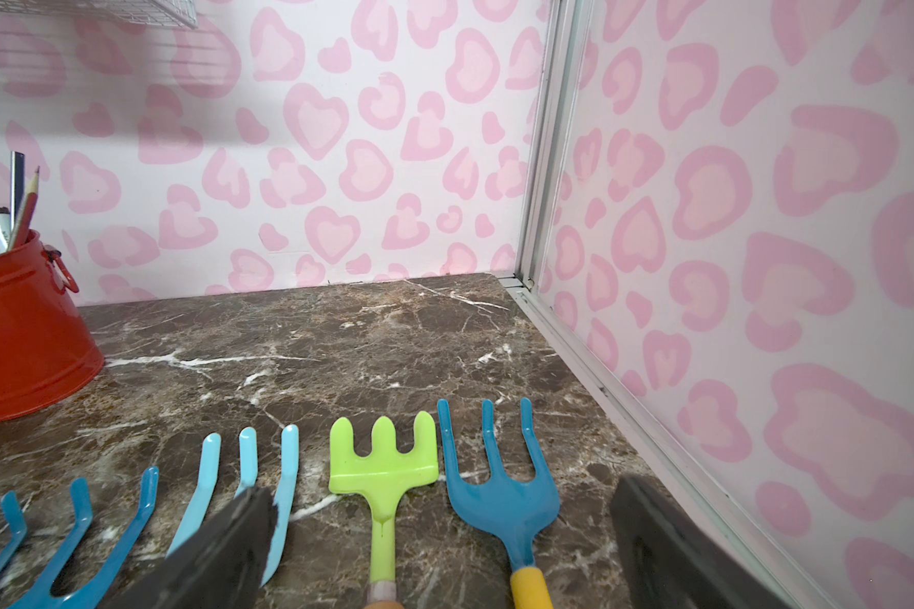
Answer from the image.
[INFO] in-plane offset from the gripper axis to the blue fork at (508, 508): Right 0.040 metres; down 0.108 metres
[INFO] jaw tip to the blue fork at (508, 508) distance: 0.139 metres
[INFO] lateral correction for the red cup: Left 0.319 metres
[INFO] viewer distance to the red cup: 0.275 metres
